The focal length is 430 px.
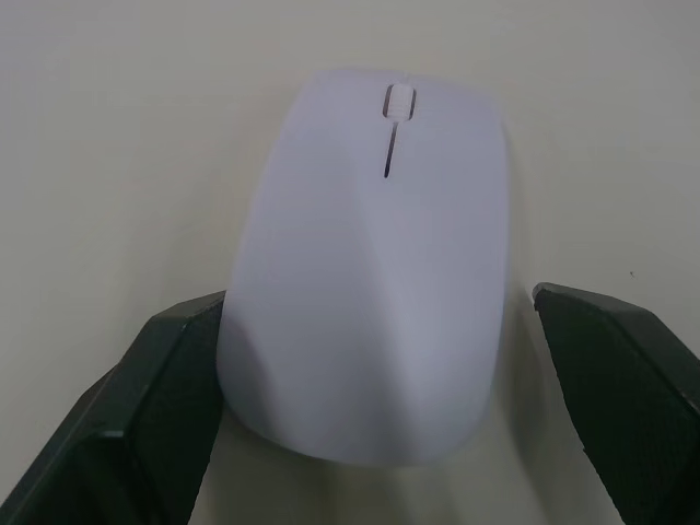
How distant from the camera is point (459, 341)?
0.077m

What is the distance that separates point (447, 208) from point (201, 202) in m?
0.058

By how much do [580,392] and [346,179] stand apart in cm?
6.4

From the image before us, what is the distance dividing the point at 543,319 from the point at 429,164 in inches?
1.80

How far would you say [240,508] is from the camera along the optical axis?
0.258ft

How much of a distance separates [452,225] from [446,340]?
0.026 m

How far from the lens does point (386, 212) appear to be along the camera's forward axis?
0.090 m

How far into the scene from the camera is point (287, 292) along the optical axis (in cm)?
8.4

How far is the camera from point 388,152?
9.9 cm

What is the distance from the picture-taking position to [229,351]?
0.274 feet

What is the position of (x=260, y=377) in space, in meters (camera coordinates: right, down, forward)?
(-0.016, 0.021, 0.079)

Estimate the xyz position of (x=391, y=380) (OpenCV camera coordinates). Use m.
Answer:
(0.007, 0.021, 0.076)

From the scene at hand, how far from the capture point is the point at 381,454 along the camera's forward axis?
0.075 meters

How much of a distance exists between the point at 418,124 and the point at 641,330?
65 mm

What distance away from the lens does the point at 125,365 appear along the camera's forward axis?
6.5 centimetres

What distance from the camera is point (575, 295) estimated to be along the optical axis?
0.090 metres

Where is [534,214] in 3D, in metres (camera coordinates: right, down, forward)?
(0.044, -0.011, 0.103)
